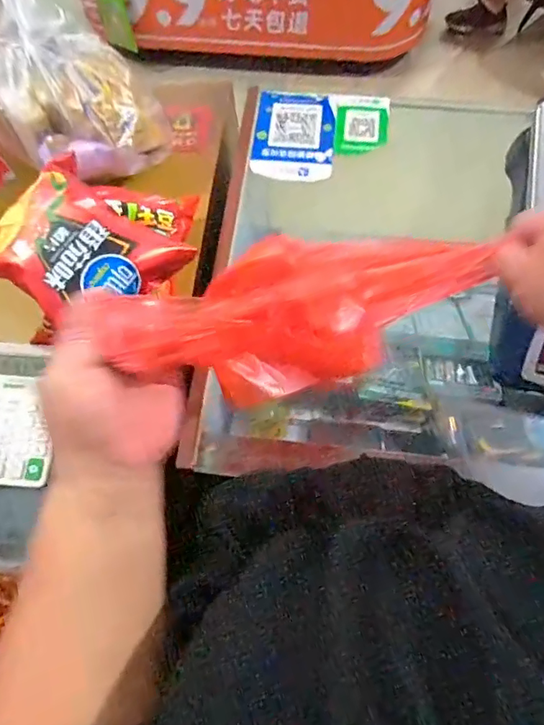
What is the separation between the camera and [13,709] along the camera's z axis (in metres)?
0.246

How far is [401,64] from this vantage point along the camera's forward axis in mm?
1982

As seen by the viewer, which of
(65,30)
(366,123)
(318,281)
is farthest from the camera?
(366,123)

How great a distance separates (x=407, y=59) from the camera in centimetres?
197.5

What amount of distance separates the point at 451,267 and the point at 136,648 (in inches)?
13.15

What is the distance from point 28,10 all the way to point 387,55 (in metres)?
1.723

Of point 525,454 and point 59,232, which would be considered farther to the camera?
point 525,454

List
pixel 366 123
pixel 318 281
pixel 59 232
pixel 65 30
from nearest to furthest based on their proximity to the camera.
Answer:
pixel 318 281 → pixel 59 232 → pixel 65 30 → pixel 366 123

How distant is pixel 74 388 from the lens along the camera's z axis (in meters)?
0.280

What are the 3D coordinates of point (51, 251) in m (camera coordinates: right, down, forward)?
(-0.213, -0.108, 0.459)

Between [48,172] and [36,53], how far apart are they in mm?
210

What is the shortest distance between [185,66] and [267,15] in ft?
1.416

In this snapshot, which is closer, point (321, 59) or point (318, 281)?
point (318, 281)

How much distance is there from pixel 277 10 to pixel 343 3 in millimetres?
246

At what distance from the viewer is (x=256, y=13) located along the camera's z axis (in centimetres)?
178.5

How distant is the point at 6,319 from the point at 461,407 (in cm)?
64.3

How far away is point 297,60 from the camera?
6.490 ft

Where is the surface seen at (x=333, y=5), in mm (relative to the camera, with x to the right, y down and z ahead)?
(227, -1311, 1742)

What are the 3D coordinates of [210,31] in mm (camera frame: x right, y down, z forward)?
(-245, -1310, 1882)

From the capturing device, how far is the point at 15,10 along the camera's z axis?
1.868ft

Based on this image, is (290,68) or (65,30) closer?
(65,30)

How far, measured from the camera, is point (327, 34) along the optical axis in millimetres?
1837

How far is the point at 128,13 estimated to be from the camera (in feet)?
6.038
